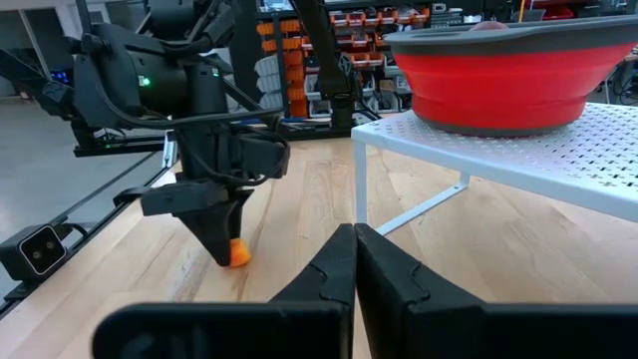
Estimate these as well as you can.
* **nearer to lens (the point at 76,336 / the point at 569,174):** point at 569,174
* **nearest to cam (the point at 257,147|the point at 2,171):** point at 257,147
* **farther target (the point at 546,157, the point at 497,215):** point at 497,215
* **the point at 155,38 depth (from camera) (centimeters):** 29
